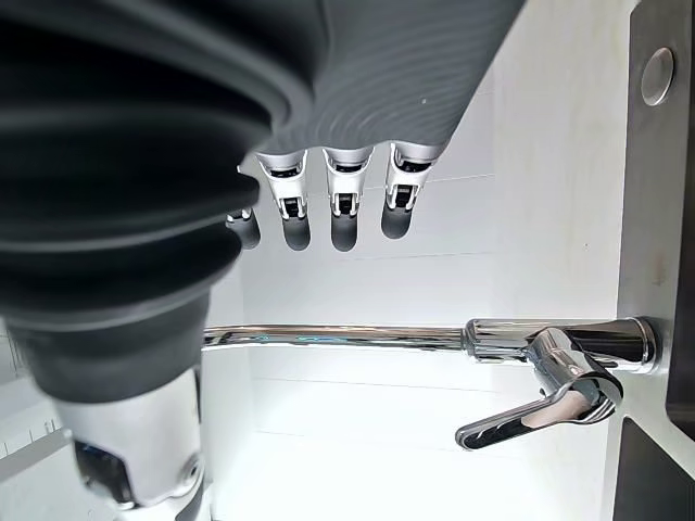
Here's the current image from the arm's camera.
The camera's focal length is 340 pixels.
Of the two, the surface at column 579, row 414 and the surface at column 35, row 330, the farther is the surface at column 579, row 414.
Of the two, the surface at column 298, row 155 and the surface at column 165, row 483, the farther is the surface at column 298, row 155.
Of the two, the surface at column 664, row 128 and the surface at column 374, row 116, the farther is the surface at column 664, row 128.
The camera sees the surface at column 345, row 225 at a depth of 0.186 m.
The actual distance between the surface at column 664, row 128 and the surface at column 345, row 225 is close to 0.246 m.
